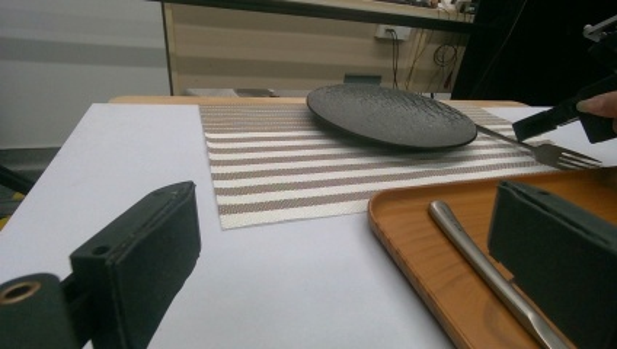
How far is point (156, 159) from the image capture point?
27.1cm

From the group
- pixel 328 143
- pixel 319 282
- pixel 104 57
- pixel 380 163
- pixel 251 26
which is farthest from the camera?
pixel 251 26

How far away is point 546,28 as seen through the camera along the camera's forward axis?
4.176 feet

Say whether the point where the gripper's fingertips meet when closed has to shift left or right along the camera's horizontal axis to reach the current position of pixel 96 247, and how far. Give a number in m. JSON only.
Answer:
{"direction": "left", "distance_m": 0.050}

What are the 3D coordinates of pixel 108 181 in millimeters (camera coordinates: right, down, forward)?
(-151, 6, 236)

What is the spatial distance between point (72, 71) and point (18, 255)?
1277 millimetres

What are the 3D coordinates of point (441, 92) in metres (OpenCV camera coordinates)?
(0.760, -0.468, 1.809)

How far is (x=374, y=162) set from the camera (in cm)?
31.5

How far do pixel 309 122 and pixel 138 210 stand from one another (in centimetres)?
31.9

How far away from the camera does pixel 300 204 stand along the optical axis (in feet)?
0.788

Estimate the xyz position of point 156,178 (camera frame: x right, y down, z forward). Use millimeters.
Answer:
(-120, 3, 246)

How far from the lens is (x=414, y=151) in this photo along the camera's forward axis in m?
0.346

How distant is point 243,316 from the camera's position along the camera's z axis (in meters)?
0.156

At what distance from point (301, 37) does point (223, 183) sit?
1.320m

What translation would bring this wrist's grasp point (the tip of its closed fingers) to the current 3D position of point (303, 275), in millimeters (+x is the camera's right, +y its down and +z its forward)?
(-13, 51, 68)

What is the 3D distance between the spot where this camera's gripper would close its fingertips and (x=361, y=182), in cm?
16.9

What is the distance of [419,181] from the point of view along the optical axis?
29.3 cm

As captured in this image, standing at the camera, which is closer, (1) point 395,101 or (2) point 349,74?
(1) point 395,101

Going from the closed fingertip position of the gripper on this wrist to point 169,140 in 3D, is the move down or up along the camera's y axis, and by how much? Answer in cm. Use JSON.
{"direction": "up", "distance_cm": 4.0}

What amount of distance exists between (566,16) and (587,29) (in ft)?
4.209

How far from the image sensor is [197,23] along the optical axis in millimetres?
1246

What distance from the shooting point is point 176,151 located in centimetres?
28.5

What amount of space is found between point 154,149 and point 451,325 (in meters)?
0.266

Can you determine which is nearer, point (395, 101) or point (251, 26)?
point (395, 101)

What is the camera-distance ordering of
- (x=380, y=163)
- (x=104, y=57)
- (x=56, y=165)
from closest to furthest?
(x=56, y=165) < (x=380, y=163) < (x=104, y=57)

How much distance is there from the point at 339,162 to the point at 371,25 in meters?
1.388
